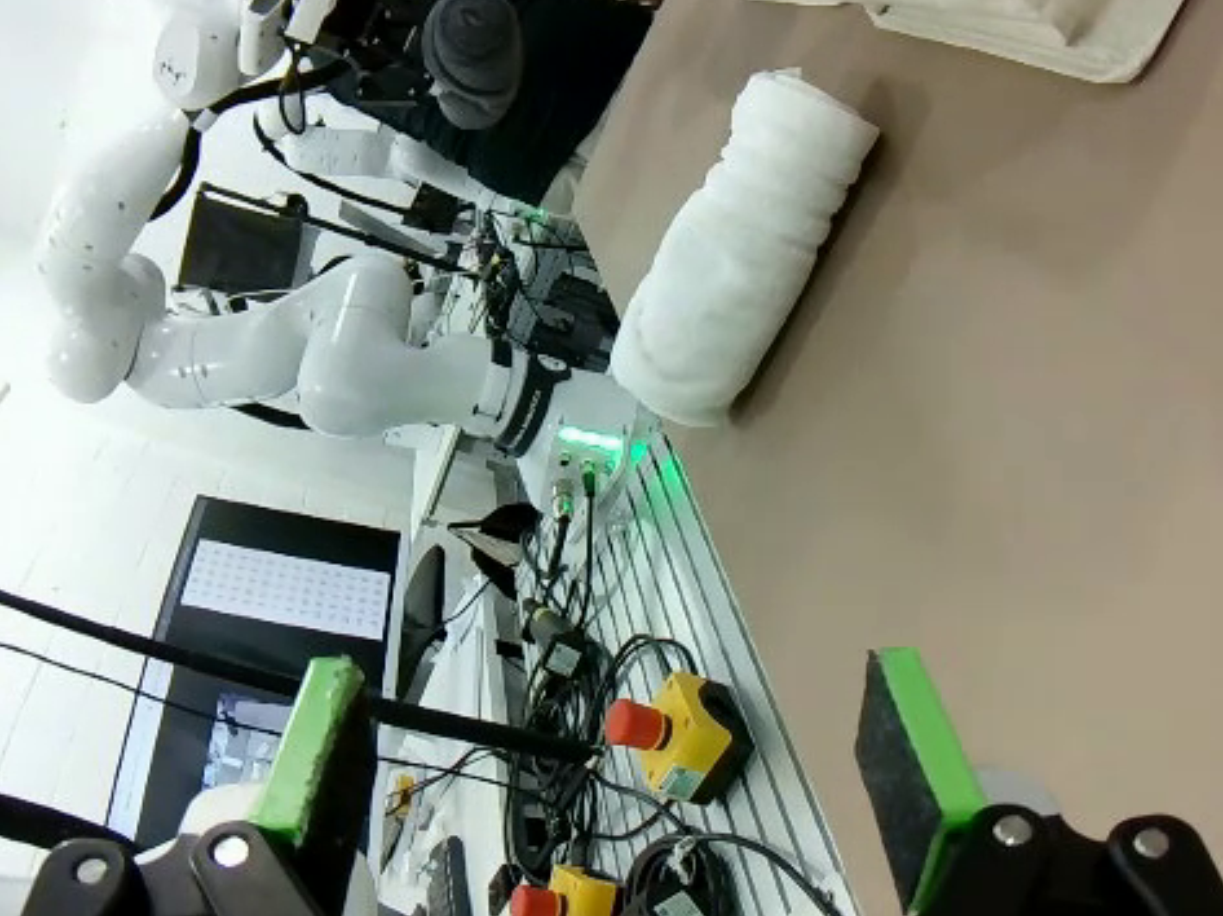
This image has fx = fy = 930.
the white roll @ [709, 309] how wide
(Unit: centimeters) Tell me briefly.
That'd be about 8.3 centimetres.
